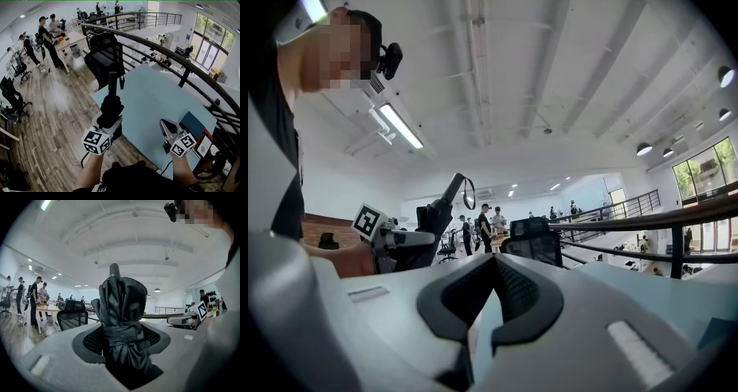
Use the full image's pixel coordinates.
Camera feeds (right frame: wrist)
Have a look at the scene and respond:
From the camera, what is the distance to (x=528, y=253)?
93.1 cm

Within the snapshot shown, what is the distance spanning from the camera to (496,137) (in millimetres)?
3244

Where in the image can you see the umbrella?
(439, 211)

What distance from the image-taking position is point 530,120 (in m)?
2.727

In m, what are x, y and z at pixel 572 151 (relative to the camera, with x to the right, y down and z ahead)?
(2.554, -1.424, 3.298)

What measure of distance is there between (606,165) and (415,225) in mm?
6798

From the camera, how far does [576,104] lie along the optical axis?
2.300 meters

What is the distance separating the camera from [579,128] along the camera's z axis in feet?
9.847

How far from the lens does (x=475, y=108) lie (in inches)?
81.62

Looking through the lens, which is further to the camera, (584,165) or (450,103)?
(584,165)

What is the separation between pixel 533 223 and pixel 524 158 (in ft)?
8.879

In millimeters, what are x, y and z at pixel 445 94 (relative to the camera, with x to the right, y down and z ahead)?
(-891, -1873, 1741)

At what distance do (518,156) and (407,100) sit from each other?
2.957m

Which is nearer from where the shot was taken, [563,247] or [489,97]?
[489,97]

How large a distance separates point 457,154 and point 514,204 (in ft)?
9.552

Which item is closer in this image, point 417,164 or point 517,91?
point 517,91

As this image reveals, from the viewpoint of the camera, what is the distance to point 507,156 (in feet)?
10.900

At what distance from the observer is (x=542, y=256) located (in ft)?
2.995
